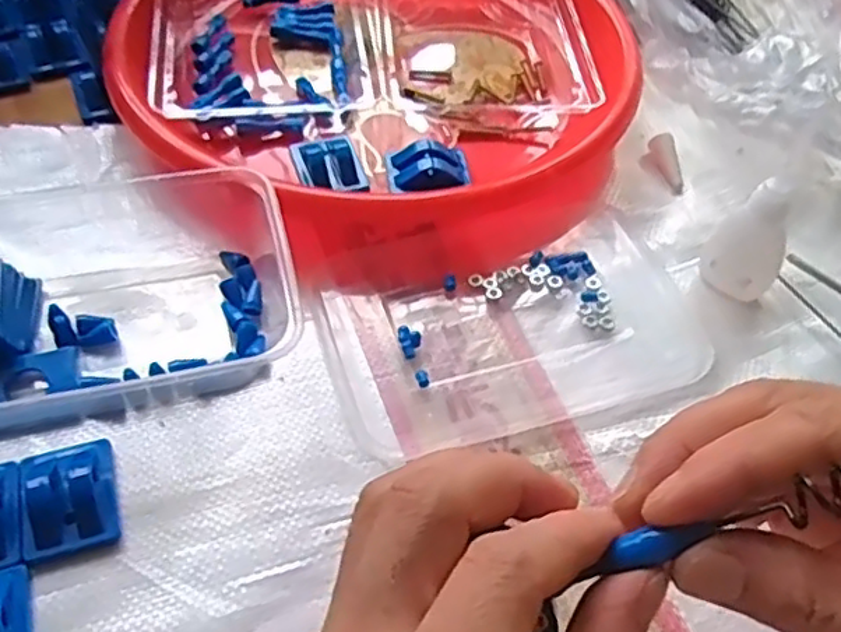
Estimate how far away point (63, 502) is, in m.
0.293
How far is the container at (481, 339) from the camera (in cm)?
36.3
